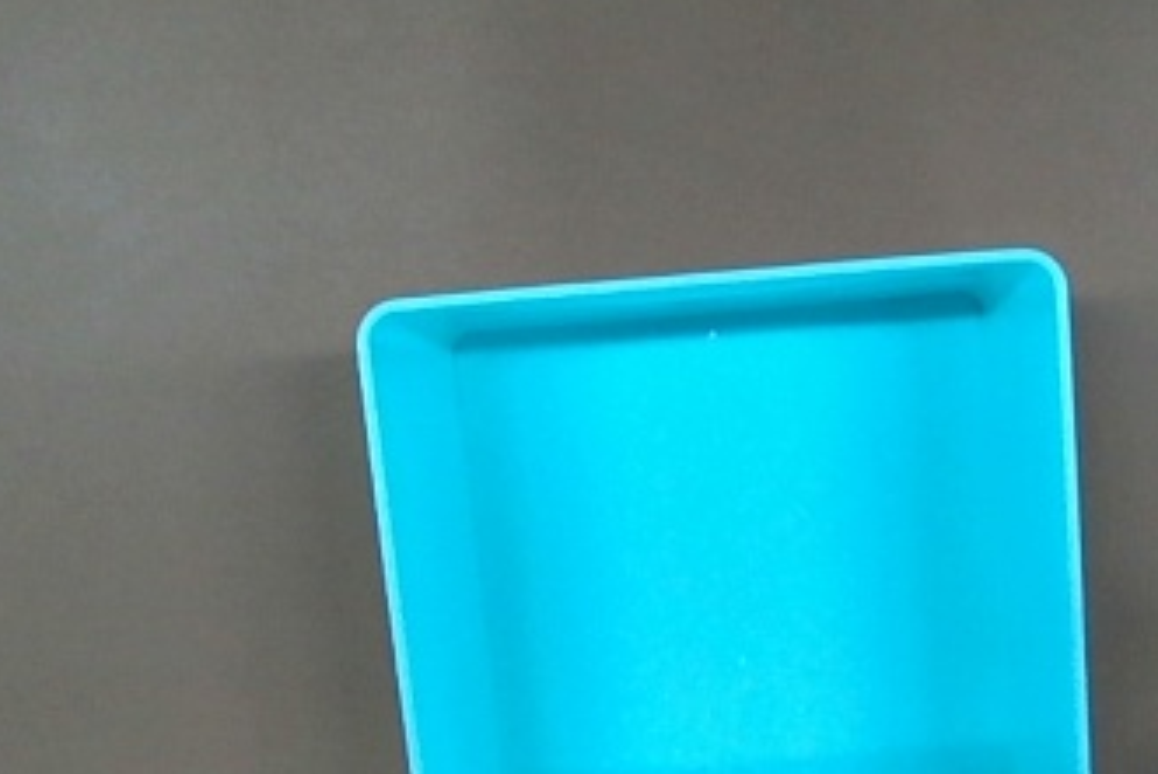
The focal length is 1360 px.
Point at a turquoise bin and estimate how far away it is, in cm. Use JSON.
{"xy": [732, 530], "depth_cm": 56.5}
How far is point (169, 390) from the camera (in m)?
0.555
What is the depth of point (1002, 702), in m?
0.566
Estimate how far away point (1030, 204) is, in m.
0.550
